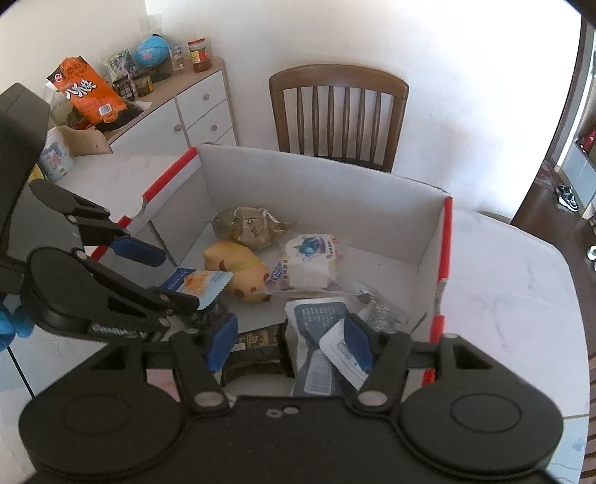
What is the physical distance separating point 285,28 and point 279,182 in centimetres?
80.2

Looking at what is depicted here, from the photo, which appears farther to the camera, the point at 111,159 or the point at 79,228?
the point at 111,159

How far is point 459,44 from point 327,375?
0.951 meters

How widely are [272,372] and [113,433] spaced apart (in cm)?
19.6

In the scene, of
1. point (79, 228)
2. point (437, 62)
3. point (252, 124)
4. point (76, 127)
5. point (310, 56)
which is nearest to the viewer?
point (79, 228)

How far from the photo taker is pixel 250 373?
0.222 m

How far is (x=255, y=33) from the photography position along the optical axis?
738 mm

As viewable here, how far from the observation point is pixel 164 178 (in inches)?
10.13

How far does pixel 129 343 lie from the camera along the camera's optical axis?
0.251 feet

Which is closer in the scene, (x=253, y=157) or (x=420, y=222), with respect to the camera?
(x=420, y=222)

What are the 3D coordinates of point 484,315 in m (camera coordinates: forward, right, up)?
(0.249, 0.213, -0.068)

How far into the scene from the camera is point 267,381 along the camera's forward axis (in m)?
0.225

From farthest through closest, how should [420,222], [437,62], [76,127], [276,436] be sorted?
[437,62], [76,127], [420,222], [276,436]

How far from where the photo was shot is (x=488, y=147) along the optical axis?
76.8cm

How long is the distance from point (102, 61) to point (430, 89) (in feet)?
3.821

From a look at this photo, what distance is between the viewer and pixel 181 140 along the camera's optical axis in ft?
2.621

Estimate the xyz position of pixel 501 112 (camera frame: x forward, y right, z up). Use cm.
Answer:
(64.7, 71.5, 48.4)

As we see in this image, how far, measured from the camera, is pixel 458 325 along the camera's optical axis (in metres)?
0.246

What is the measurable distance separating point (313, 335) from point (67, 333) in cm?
15.7

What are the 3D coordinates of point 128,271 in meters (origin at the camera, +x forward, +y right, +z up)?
(0.240, -0.161, -0.017)

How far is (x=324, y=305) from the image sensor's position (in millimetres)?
222

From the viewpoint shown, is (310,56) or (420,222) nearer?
(420,222)

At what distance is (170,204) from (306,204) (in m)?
0.146
